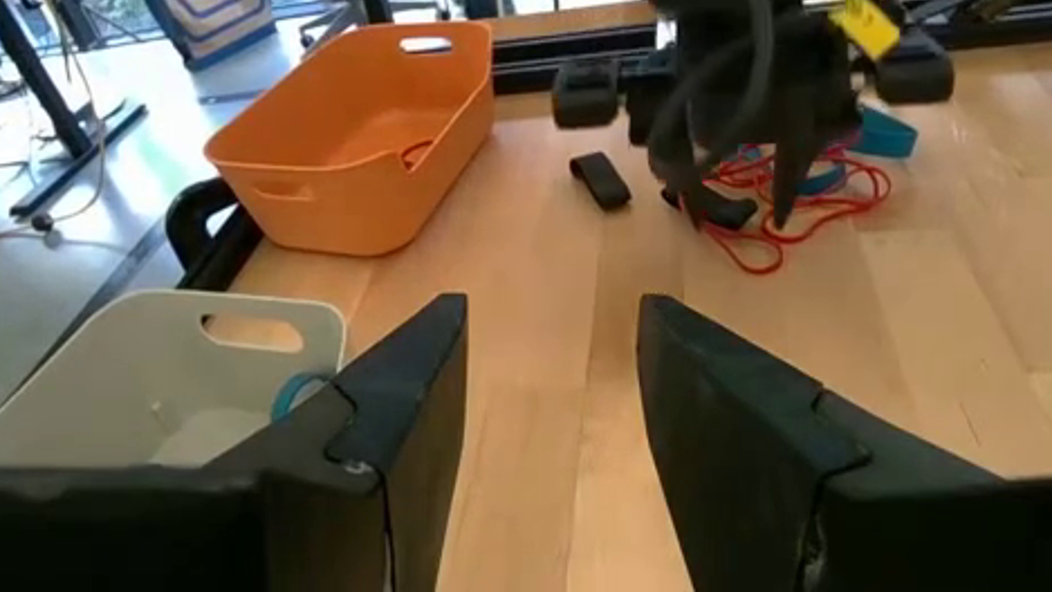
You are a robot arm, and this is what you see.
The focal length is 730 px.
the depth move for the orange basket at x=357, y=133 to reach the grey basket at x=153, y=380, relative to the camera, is closer
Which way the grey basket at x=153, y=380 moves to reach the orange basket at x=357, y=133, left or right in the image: right.
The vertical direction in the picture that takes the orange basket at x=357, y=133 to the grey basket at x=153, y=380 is down.
